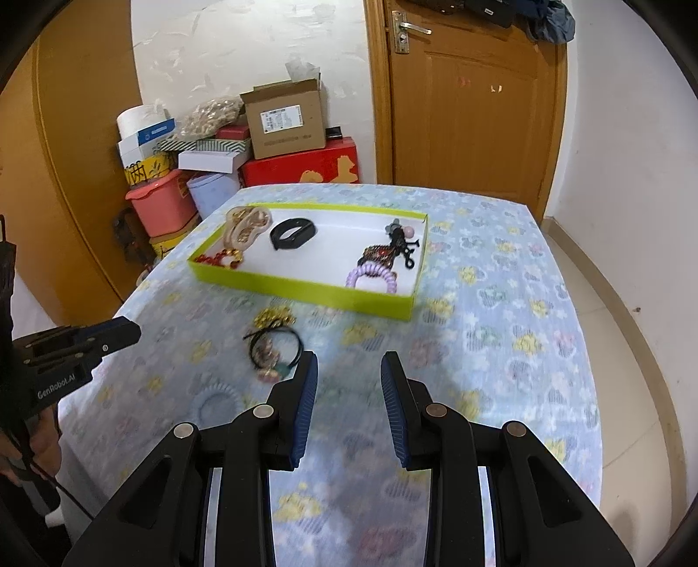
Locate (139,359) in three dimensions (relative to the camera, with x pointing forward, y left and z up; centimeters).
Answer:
(23.1, 23.6, -7.6)

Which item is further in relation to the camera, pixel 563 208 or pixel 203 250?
pixel 563 208

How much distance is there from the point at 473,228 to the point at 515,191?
1.017 metres

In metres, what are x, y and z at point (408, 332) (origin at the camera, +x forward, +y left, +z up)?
(0.236, -0.056, -0.036)

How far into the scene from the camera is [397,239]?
318 mm

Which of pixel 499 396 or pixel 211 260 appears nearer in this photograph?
pixel 499 396

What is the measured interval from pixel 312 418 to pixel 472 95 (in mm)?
1138

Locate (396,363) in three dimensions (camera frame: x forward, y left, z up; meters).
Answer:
(0.110, -0.021, -0.030)

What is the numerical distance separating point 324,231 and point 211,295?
173 millimetres

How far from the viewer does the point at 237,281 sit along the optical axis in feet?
0.938

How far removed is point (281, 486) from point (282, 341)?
12.9cm

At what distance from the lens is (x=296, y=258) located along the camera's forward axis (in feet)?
1.074

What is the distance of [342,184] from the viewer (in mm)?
485

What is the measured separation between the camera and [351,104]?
819mm

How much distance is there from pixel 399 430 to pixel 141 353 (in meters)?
0.300

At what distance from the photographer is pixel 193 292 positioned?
30.2 cm

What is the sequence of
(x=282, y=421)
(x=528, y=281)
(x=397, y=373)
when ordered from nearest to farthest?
(x=282, y=421)
(x=397, y=373)
(x=528, y=281)

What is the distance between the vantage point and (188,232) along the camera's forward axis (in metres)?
0.815

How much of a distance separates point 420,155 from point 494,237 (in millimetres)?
767

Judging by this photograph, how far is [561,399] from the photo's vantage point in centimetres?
16.3

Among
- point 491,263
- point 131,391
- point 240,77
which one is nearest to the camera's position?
point 131,391

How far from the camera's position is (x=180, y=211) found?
794 millimetres

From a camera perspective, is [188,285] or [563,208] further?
[563,208]
